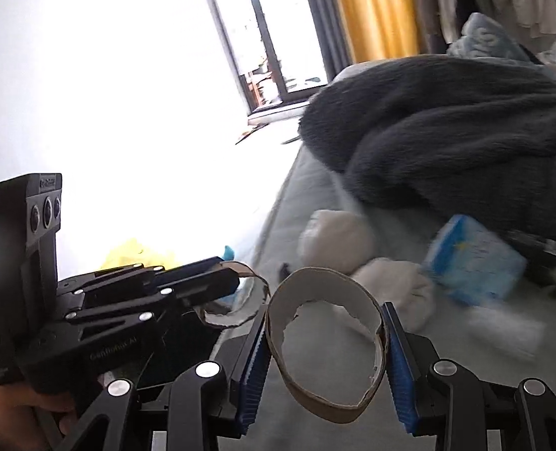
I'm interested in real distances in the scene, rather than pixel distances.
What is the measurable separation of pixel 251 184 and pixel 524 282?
1421 millimetres

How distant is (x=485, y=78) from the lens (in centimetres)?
26.3

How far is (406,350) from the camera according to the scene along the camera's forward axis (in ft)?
0.268

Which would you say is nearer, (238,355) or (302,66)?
(238,355)

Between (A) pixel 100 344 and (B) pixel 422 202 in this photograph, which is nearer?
(A) pixel 100 344

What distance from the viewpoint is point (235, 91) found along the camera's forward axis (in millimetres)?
2227

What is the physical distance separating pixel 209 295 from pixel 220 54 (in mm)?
2322

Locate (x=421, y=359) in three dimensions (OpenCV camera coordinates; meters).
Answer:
(0.041, 0.040, 0.078)

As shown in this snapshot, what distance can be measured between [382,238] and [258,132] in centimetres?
202.5

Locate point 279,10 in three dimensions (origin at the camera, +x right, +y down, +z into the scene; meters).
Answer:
(-0.057, -1.594, 1.893)

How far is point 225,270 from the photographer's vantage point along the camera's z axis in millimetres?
195

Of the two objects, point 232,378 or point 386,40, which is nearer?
point 232,378

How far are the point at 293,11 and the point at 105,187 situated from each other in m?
1.779

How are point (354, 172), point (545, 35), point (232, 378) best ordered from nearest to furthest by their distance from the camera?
point (232, 378)
point (354, 172)
point (545, 35)

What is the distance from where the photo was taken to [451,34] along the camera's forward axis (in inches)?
50.14

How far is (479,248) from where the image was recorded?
0.664 ft

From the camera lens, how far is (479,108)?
0.233m

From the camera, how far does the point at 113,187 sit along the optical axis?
1164mm

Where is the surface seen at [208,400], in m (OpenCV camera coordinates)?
(-0.019, 0.044, 0.069)

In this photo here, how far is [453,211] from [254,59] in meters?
2.387

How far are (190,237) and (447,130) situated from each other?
4.073ft

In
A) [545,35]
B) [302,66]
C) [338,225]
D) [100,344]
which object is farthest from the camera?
[302,66]

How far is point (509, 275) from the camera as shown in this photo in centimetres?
19.1
